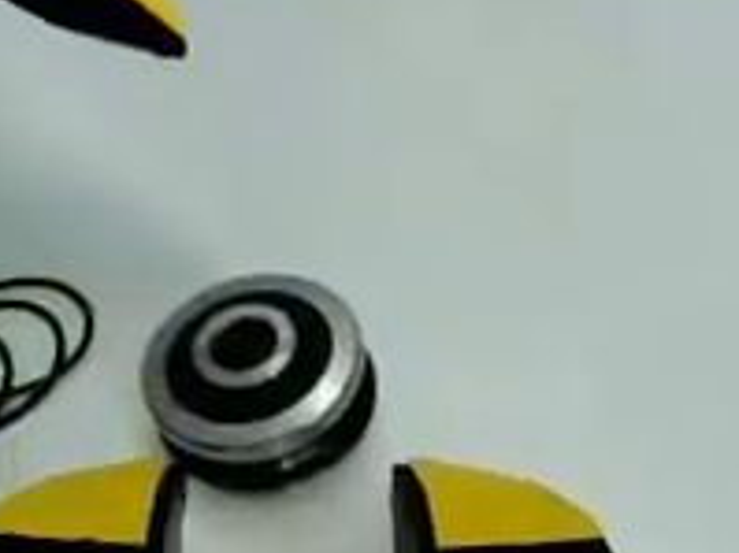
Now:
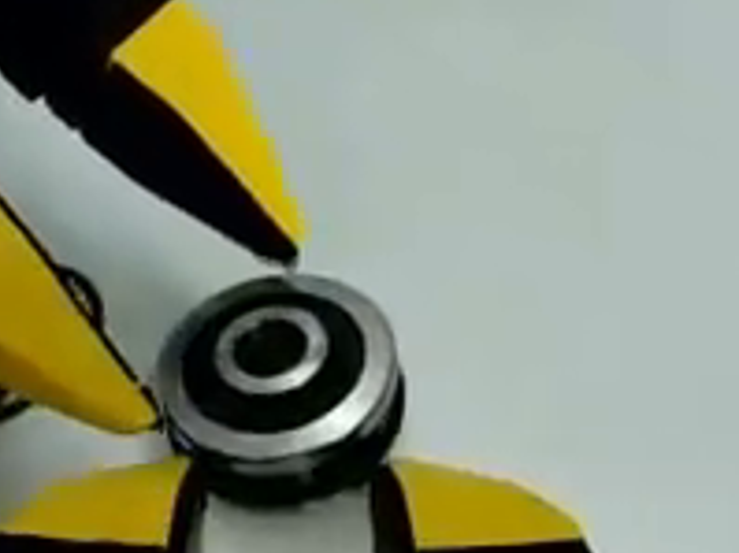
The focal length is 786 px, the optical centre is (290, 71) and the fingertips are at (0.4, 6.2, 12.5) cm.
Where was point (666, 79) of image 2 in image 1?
[632, 63]
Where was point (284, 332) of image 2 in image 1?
[256, 328]
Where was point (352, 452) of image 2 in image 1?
[325, 437]
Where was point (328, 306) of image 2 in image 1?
[297, 301]
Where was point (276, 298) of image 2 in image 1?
[249, 297]
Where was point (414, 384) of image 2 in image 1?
[392, 375]
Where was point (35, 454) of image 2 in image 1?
[37, 458]
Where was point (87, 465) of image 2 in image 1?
[72, 465]
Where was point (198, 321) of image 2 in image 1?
[178, 322]
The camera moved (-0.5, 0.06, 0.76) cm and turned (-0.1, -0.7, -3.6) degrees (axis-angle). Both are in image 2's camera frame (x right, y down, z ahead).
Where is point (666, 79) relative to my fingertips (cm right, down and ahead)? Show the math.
Same point in image 1: (632, 63)
Lens distortion: too large to triangulate
Depth by eye ~ 21.5 cm
Right of the camera ~ 11.2 cm
Down from the camera ~ 0.2 cm
From the fingertips = (right, down, depth) - fingertips = (11.2, 0.2, 21.5) - (0.4, 6.2, 12.5) = (10.8, -6.0, 9.0) cm
Between the fingers? no
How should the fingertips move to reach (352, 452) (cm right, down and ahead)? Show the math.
Same point in image 1: (325, 437)
Lens distortion: too large to triangulate
Depth by eye ~ 11.6 cm
Right of the camera ~ 1.0 cm
Down from the camera ~ 6.1 cm
From the fingertips = (right, down, depth) - fingertips = (1.0, 6.1, 11.6) - (0.4, 6.2, 12.5) = (0.6, -0.1, -0.9) cm
Between the fingers? yes
